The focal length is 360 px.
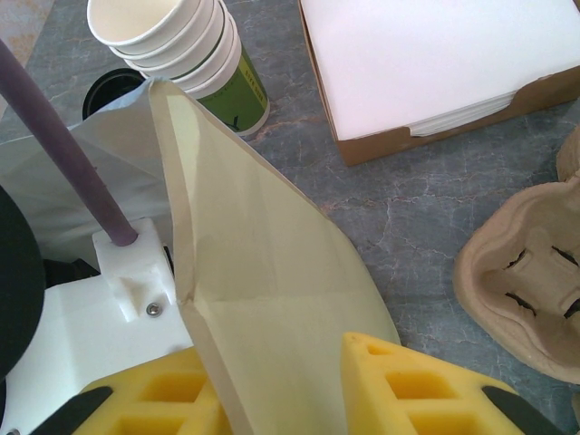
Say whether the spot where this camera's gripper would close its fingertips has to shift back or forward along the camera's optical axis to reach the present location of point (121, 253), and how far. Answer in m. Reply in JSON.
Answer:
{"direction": "forward", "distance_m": 0.031}

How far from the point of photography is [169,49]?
0.246 m

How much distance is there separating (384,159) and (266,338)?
0.924ft

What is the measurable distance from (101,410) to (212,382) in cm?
1.8

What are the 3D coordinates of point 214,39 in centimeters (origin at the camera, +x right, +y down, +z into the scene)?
(-6.0, -13.2, 26.5)

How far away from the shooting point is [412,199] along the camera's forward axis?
12.64 inches

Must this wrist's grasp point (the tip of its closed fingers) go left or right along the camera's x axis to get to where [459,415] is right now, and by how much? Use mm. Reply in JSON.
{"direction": "right", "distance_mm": 26}

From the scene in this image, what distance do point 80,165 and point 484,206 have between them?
0.302m

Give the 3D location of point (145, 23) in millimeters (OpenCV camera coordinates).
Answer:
(-100, -129, 236)

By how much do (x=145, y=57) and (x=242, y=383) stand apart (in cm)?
24.8

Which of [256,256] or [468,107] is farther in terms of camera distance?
[468,107]

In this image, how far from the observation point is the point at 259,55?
1.360 feet

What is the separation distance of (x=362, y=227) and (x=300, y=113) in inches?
5.55

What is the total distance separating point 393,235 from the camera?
31.9 centimetres

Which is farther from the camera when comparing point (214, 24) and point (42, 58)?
point (42, 58)

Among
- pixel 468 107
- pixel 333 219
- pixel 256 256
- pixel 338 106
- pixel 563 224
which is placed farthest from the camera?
pixel 333 219

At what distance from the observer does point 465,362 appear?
0.279 meters

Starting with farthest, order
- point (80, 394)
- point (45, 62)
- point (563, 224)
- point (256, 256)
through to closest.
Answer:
point (45, 62), point (563, 224), point (256, 256), point (80, 394)

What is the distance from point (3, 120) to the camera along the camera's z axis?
1.781 ft

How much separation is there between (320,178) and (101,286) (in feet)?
0.827

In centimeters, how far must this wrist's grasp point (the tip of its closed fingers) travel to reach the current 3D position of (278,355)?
0.8

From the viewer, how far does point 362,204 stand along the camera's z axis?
1.097ft

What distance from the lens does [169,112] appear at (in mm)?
85

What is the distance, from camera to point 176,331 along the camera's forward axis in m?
0.129

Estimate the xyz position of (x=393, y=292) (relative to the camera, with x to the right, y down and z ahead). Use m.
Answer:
(0.087, 0.068, 0.308)

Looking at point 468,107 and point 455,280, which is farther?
point 468,107

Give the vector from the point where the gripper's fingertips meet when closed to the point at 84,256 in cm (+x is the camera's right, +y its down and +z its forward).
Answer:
(-9.8, -1.6, 7.1)
